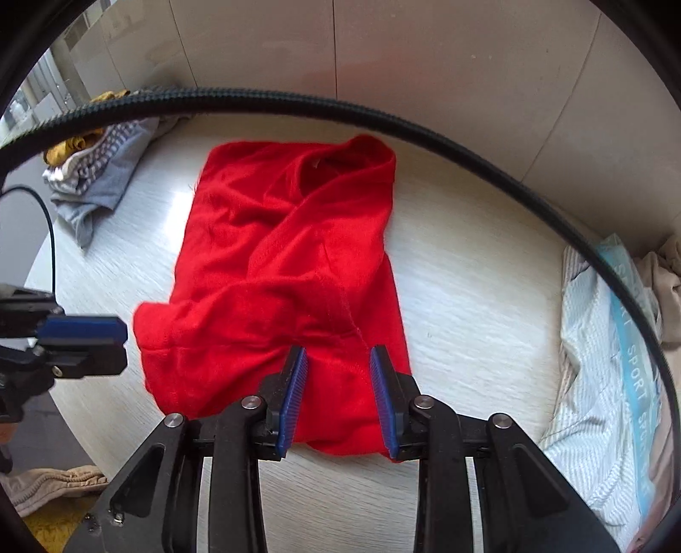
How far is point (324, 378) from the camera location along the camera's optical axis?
0.12 meters

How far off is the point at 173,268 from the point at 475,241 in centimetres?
21.6

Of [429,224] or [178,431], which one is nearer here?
[178,431]

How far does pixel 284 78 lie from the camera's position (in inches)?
7.33

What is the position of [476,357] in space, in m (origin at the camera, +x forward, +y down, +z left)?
(0.136, 0.040, -0.081)

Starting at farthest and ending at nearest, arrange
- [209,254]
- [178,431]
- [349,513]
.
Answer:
1. [209,254]
2. [349,513]
3. [178,431]

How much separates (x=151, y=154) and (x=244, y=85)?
0.14m

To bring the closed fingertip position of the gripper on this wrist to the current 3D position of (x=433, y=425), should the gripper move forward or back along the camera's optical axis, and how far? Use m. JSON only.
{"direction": "back", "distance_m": 0.065}

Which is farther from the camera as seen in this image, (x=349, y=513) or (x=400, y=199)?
(x=400, y=199)

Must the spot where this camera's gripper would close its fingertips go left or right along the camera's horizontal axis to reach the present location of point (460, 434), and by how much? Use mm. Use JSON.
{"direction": "right", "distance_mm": 33}

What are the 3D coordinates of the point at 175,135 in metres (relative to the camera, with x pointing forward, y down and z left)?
(0.230, -0.185, 0.197)

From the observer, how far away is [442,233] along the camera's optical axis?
0.536 feet

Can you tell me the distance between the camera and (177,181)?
19.7 centimetres

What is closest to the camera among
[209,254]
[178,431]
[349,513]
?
[178,431]

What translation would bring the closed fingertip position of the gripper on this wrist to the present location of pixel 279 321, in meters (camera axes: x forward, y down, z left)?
(0.000, -0.020, 0.031)

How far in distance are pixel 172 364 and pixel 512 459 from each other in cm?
15.6

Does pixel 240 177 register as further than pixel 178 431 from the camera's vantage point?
Yes

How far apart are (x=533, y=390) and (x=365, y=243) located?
144mm

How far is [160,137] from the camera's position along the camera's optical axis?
23.4 cm

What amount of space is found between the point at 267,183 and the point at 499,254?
174 millimetres

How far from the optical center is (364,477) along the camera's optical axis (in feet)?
0.39

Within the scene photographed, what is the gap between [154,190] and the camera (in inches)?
7.80

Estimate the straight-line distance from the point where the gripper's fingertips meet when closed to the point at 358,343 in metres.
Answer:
0.01

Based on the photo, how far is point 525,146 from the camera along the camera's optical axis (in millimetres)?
155

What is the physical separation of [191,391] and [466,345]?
0.515 ft

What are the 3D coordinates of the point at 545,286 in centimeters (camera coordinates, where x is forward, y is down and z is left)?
(14.6, -0.1, -14.9)

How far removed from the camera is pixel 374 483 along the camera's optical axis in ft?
0.39
